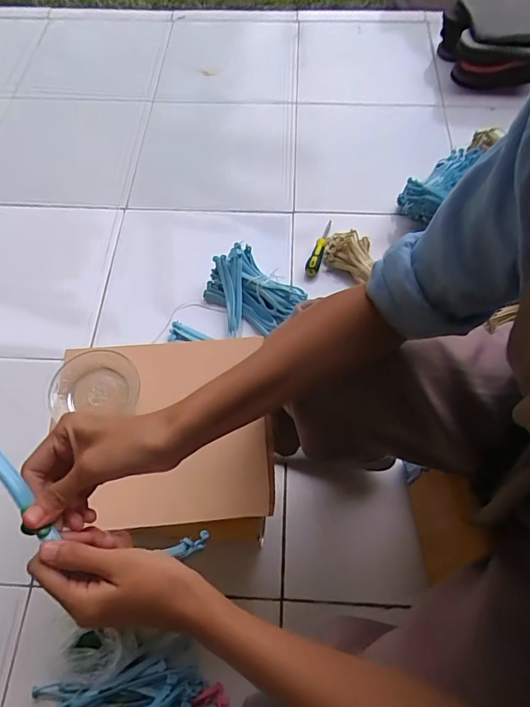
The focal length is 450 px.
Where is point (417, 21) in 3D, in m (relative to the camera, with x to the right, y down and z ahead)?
(0.445, -0.967, 1.311)

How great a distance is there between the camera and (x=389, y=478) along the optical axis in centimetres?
73.1

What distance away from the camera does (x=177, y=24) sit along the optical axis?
4.257ft

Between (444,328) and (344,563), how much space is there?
0.500 metres

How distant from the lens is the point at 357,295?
382 mm

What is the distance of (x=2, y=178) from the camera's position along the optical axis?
147.5 cm

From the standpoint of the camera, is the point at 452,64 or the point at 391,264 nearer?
the point at 391,264

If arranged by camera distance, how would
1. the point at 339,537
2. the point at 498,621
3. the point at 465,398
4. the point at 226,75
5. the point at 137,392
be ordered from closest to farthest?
the point at 498,621 → the point at 465,398 → the point at 137,392 → the point at 339,537 → the point at 226,75

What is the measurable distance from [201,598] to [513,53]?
1346 millimetres

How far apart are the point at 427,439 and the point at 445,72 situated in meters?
1.140

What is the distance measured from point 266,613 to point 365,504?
226 mm

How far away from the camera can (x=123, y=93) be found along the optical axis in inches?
69.75

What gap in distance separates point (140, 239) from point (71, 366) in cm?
152.8

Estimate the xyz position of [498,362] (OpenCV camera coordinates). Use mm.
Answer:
(225, 8, 434)

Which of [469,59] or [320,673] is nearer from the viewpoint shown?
[320,673]

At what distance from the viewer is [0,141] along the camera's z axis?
1.334 meters

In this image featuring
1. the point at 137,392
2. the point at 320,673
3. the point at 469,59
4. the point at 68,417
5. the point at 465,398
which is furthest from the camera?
the point at 469,59

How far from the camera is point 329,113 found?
48.49 inches

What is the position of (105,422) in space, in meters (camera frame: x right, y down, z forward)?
(-0.115, 0.050, 0.323)

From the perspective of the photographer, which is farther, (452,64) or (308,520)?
(452,64)

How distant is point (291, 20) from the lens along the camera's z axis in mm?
1330

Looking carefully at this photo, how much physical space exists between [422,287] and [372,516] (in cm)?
50.5

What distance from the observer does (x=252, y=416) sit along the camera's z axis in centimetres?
36.1
